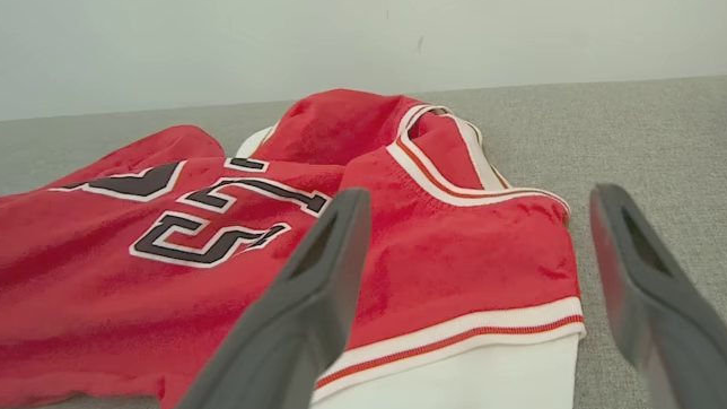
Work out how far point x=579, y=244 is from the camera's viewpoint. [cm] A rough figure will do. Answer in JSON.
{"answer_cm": 26}
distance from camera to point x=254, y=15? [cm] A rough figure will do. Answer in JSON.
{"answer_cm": 69}
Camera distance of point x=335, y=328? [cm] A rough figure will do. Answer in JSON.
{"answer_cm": 9}
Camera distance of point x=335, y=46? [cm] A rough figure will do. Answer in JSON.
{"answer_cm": 68}
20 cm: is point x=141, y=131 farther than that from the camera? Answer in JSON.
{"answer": true}
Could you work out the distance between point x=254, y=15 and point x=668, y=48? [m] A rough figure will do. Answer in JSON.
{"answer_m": 0.48}
